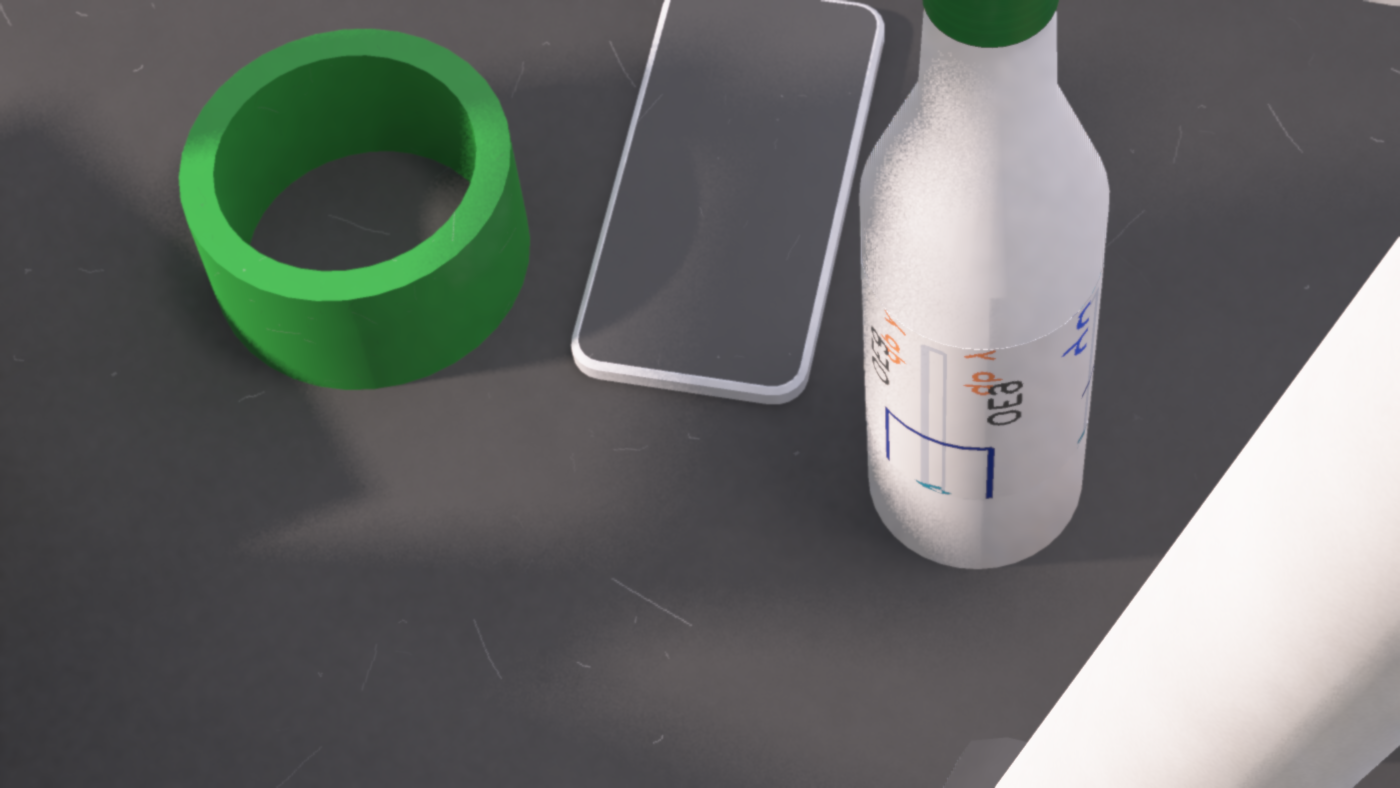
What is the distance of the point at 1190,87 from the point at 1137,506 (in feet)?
0.483

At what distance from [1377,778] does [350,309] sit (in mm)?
306

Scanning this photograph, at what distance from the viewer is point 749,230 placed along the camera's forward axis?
84.9cm

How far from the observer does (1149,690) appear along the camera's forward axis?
0.461 m

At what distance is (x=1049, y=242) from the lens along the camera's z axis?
67.1cm

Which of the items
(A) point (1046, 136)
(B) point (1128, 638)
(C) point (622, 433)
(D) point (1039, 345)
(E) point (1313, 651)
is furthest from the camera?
(C) point (622, 433)

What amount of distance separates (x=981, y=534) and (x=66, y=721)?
0.840ft

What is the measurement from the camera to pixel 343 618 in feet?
2.626

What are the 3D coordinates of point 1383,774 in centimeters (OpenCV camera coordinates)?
(18.0, 10.0, 75.6)

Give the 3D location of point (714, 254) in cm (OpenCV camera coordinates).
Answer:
(0.4, -4.1, 84.5)

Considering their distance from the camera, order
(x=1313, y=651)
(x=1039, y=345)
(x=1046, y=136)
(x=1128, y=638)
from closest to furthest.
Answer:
1. (x=1313, y=651)
2. (x=1128, y=638)
3. (x=1046, y=136)
4. (x=1039, y=345)

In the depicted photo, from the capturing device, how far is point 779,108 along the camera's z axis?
2.858 ft

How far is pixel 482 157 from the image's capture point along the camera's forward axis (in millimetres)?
820

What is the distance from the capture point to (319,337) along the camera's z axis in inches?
32.10

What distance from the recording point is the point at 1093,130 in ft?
2.852

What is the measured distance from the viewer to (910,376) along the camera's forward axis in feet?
2.363

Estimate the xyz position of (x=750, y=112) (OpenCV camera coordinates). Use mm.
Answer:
(15, -85, 871)

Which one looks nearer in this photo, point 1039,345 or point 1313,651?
point 1313,651

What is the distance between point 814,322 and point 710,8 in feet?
0.394

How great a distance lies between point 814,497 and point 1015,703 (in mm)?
84

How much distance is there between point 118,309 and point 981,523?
0.271 m

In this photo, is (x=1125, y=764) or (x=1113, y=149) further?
(x=1113, y=149)

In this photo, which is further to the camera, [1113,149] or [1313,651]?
[1113,149]
